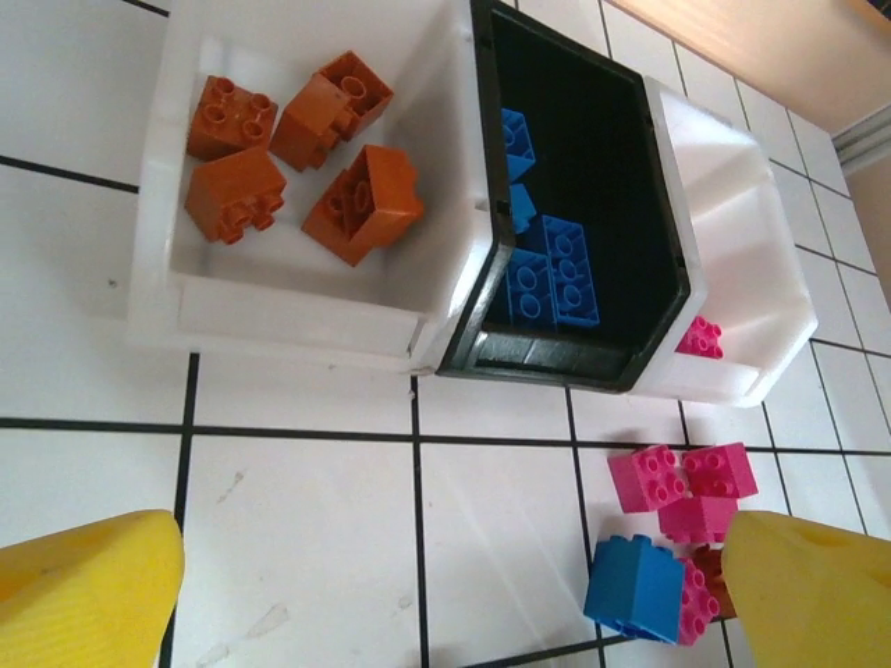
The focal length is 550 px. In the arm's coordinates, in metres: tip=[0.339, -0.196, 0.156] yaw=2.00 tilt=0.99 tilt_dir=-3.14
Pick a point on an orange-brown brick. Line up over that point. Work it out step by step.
Orange-brown brick: at (233, 195)
Where the gripper would land: (245, 554)
Offset right in the image ≈ -0.031 m
Offset up in the image ≈ 0.131 m
Image right, in the arm's axes = (cos(yaw), sin(yaw)) = (cos(2.00), sin(2.00)) = (-0.416, 0.909)
Image up, in the arm's axes = (-sin(yaw), cos(yaw)) = (-0.909, -0.416)
Move = offset right · image right + offset up · image up = -0.031 · (-0.416, 0.909) + 0.131 · (-0.909, -0.416) = (-0.106, -0.083) m
New position = tip + move = (0.339, -0.196) + (-0.106, -0.083) = (0.233, -0.279) m
Distance to move = √((-0.106)² + (-0.083)²) = 0.135 m
Already lined up (within 0.02 m)? 0.135 ≥ 0.02, so no
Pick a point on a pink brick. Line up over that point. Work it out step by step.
Pink brick: at (648, 483)
Where the gripper would land: (245, 554)
Offset right in the image ≈ 0.205 m
Offset up in the image ≈ 0.038 m
Image right, in the arm's axes = (cos(yaw), sin(yaw)) = (cos(2.00), sin(2.00)) = (-0.416, 0.909)
Image up, in the arm's axes = (-sin(yaw), cos(yaw)) = (-0.909, -0.416)
Move = offset right · image right + offset up · image up = 0.205 · (-0.416, 0.909) + 0.038 · (-0.909, -0.416) = (-0.120, 0.171) m
New position = tip + move = (0.339, -0.196) + (-0.120, 0.171) = (0.219, -0.025) m
Distance to move = √((-0.120)² + 0.171²) = 0.209 m
Already lined up (within 0.02 m)? 0.209 ≥ 0.02, so no
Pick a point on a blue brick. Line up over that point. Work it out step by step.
Blue brick: at (635, 585)
Where the gripper would land: (245, 554)
Offset right in the image ≈ 0.174 m
Offset up in the image ≈ -0.012 m
Image right, in the arm's axes = (cos(yaw), sin(yaw)) = (cos(2.00), sin(2.00)) = (-0.416, 0.909)
Image up, in the arm's axes = (-sin(yaw), cos(yaw)) = (-0.909, -0.416)
Move = offset right · image right + offset up · image up = 0.174 · (-0.416, 0.909) + (-0.012) · (-0.909, -0.416) = (-0.061, 0.163) m
New position = tip + move = (0.339, -0.196) + (-0.061, 0.163) = (0.278, -0.033) m
Distance to move = √((-0.061)² + 0.163²) = 0.174 m
Already lined up (within 0.02 m)? 0.174 ≥ 0.02, so no
